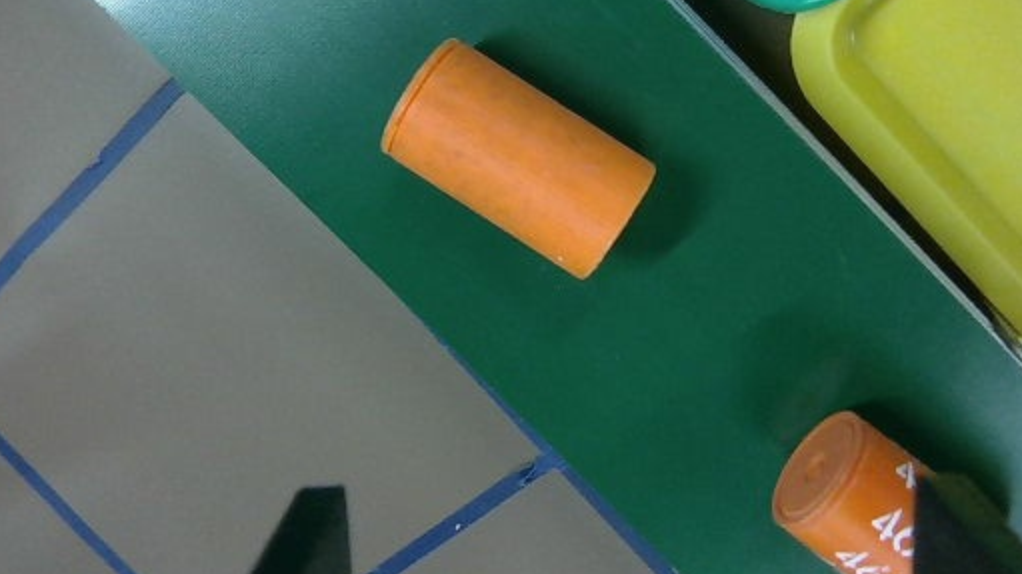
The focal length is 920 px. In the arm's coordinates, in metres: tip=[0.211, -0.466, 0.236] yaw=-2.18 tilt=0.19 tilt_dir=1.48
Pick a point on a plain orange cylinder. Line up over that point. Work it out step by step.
Plain orange cylinder: pixel (505, 149)
Spot straight below the gripper: (672, 244)
Error right in the image ≈ -0.052 m
Error up in the image ≈ 0.039 m
Image right, in the arm's axes = (cos(yaw), sin(yaw)) = (cos(-2.18), sin(-2.18)) = (-0.572, -0.820)
Image up, in the arm's axes = (-sin(yaw), cos(yaw)) = (0.820, -0.572)
Move = error right · image right + error up · image up = -0.052 · (-0.572, -0.820) + 0.039 · (0.820, -0.572) = (0.062, 0.020) m
Target = tip + move = (0.211, -0.466) + (0.062, 0.020) = (0.273, -0.446) m
Length of the move = √(0.062² + 0.020²) = 0.065 m
Lined up before the move (within 0.02 m)? 0.065 ≥ 0.02, so no
